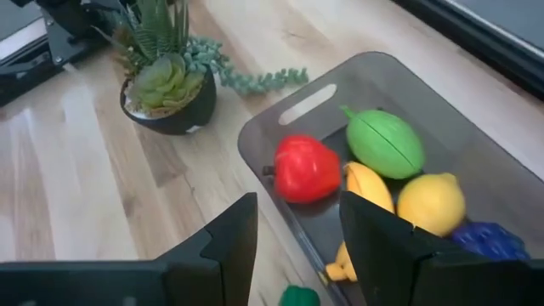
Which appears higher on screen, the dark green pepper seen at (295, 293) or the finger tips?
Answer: The finger tips
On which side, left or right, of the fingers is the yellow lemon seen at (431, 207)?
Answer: Right
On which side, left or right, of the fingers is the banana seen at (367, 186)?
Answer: Right
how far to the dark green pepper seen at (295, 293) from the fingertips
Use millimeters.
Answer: About 126 millimeters
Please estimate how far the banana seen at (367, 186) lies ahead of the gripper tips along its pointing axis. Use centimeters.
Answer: About 10.1 centimeters
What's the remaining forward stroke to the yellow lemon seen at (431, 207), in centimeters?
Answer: About 7.5 centimeters
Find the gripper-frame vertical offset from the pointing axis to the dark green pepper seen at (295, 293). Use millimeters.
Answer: Down: 111 millimeters
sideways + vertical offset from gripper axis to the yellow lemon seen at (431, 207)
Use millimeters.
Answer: Right: 103 millimeters; down: 49 millimeters
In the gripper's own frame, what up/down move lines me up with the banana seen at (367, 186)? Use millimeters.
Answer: Down: 45 millimeters
